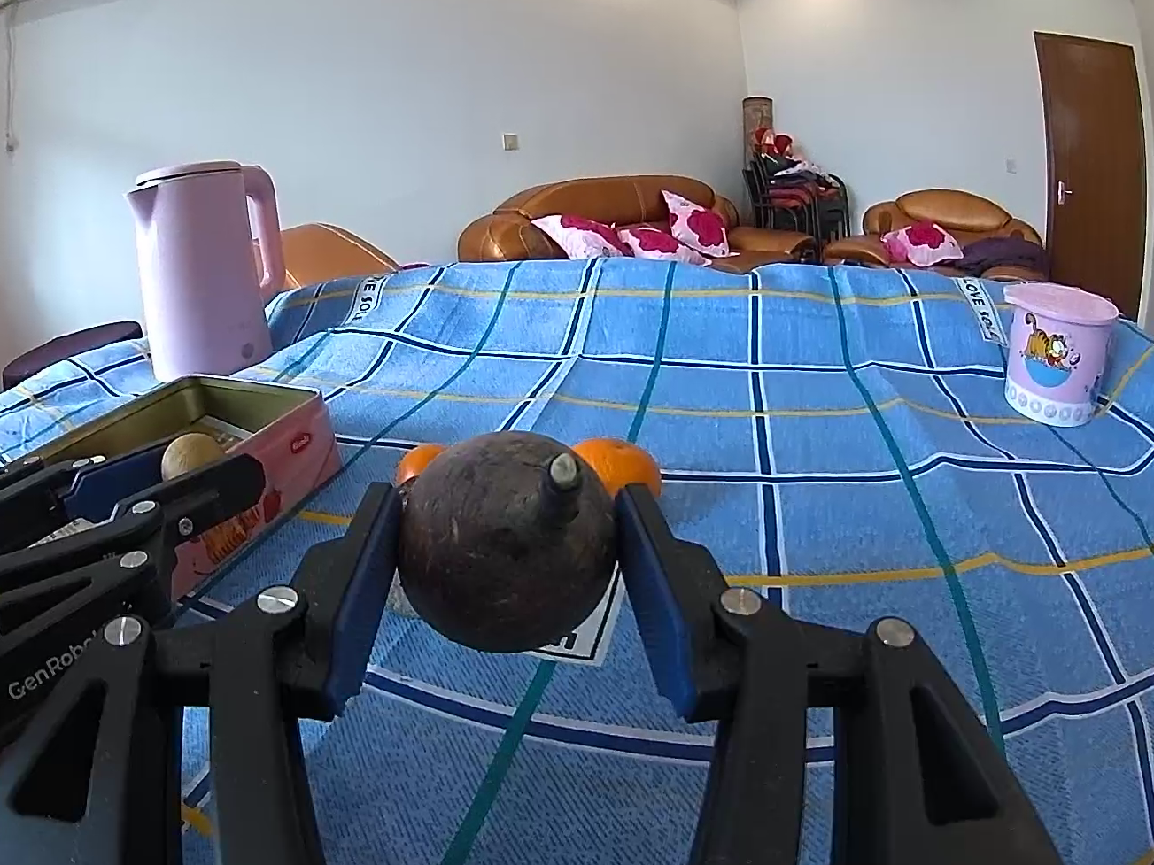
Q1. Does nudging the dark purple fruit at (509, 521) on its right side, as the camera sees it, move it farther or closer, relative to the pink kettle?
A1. closer

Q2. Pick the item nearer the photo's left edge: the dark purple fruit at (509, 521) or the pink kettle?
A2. the pink kettle

